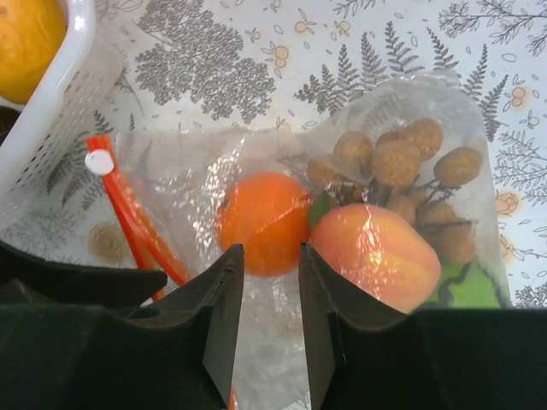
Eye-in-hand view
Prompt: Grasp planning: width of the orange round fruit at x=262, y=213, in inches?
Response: 2.5

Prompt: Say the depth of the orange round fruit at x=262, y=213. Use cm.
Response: 22.1

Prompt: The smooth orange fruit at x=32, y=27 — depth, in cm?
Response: 23.4

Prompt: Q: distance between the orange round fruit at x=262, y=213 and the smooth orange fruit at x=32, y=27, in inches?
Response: 8.2

